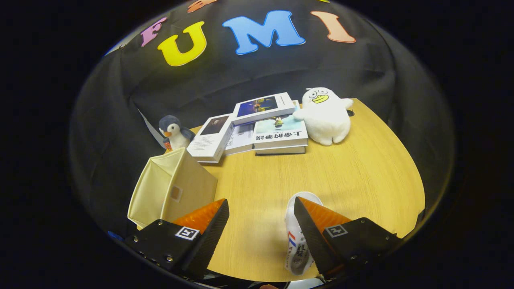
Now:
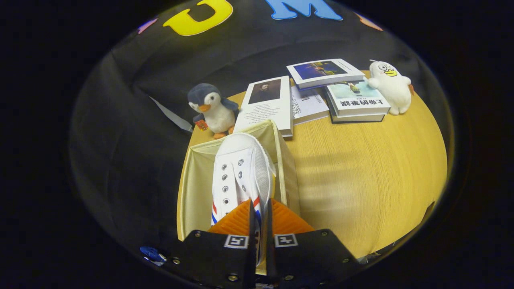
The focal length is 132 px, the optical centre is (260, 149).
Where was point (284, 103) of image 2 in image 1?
[219, 137]
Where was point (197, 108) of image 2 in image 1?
[163, 133]
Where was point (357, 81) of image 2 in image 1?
[287, 114]
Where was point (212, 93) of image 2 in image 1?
[173, 124]
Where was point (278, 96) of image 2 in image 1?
[218, 131]
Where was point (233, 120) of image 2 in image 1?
[186, 146]
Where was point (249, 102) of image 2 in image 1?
[201, 133]
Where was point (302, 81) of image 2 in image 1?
[236, 119]
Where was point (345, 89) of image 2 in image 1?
[269, 124]
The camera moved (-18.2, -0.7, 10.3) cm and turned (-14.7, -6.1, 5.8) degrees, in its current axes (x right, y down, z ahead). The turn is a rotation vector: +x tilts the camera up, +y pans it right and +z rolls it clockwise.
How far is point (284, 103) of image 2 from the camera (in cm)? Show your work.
In image 1: (219, 137)
Lens distortion: too large to triangulate
Depth ≈ 35.3 cm
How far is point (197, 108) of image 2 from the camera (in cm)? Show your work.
In image 1: (163, 133)
Lens distortion: too large to triangulate
Depth ≈ 35.1 cm
